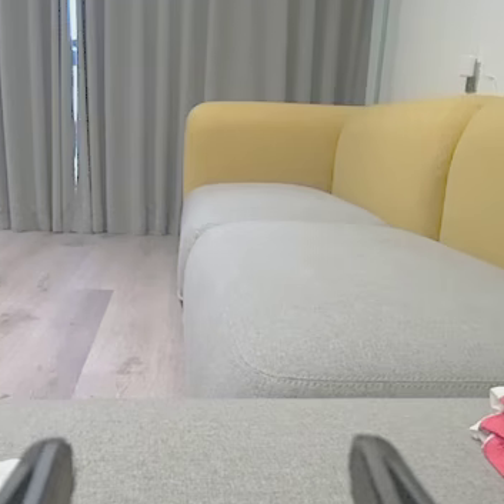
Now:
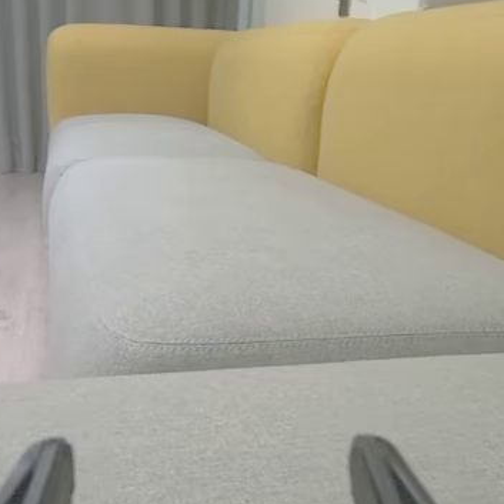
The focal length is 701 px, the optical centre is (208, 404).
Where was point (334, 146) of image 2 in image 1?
[457, 213]
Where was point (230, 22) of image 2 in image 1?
[358, 98]
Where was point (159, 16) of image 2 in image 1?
[290, 93]
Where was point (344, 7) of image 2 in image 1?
[471, 84]
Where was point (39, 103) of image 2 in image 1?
[174, 172]
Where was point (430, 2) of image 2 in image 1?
out of view
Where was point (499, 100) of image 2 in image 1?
out of view
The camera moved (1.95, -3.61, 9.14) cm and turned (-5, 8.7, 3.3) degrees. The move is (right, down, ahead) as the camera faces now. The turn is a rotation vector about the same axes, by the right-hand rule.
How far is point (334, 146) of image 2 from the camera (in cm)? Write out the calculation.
In image 1: (457, 213)
Lens distortion: small
With the camera's turn undone = (457, 213) rotated by (5, -8.7, -3.3) degrees = (335, 144)
Disparity in y = 144 - 146 = -2 px, too small to triangulate
Estimated depth ≈ 155.0 cm
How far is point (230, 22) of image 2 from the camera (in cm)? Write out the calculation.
In image 1: (358, 98)
Lens distortion: small
With the camera's turn undone = (358, 98) rotated by (5, -8.7, -3.3) degrees = (234, 23)
Disparity in x = 234 - 230 = 4 px, too small to triangulate
Estimated depth ≈ 339.0 cm
